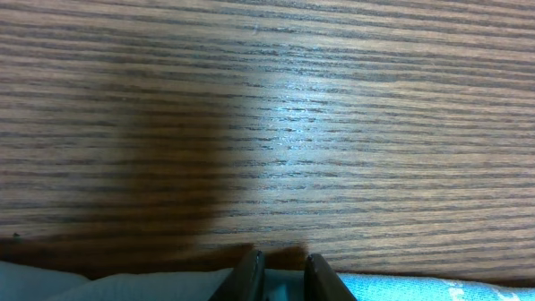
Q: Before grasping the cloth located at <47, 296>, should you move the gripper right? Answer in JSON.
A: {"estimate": false}
